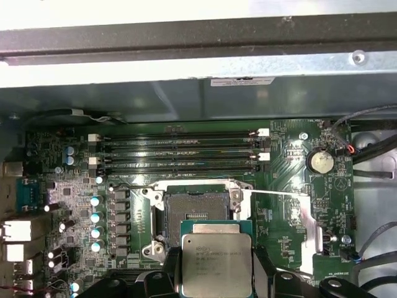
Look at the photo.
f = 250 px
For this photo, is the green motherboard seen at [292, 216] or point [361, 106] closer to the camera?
point [361, 106]
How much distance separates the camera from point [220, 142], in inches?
approx. 8.8in
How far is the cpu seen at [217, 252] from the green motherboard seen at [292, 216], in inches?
approx. 4.1in
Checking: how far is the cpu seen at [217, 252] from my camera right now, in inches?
approx. 5.8in
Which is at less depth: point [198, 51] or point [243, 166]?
point [198, 51]
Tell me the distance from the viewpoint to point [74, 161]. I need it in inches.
approx. 9.0in
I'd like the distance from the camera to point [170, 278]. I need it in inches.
approx. 4.4in
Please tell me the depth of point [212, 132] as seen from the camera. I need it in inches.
approx. 8.8in
